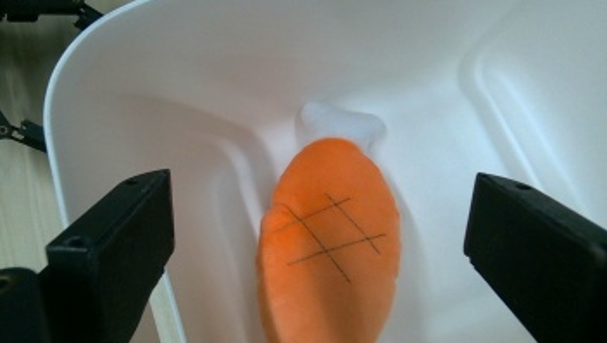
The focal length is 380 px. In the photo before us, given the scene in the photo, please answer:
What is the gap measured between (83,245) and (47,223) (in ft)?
0.77

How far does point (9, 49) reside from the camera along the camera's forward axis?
273 mm

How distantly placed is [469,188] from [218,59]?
183 millimetres

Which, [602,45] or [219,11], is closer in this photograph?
[219,11]

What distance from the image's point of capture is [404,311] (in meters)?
0.24

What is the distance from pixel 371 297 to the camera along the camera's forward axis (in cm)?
18.0

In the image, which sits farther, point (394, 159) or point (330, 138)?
point (394, 159)

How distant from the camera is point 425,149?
259mm

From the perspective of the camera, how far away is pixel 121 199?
0.08m

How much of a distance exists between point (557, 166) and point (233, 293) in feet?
0.74

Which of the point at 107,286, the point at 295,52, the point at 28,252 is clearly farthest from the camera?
the point at 28,252

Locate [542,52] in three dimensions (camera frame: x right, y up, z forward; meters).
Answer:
(0.144, 0.072, 0.231)

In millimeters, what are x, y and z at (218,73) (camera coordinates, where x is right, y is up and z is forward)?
(-40, 46, 173)

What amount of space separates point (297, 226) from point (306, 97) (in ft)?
0.29

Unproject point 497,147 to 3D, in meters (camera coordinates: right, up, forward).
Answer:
(0.130, 0.016, 0.259)

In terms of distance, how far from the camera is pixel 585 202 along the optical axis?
0.25 meters

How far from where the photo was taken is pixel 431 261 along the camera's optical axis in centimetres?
24.4

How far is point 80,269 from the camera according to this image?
6.1cm

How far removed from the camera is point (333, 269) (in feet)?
0.59

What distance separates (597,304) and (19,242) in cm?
30.3

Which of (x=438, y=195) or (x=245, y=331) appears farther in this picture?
(x=438, y=195)

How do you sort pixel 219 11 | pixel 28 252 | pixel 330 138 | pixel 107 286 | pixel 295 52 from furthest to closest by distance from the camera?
pixel 28 252
pixel 330 138
pixel 295 52
pixel 219 11
pixel 107 286
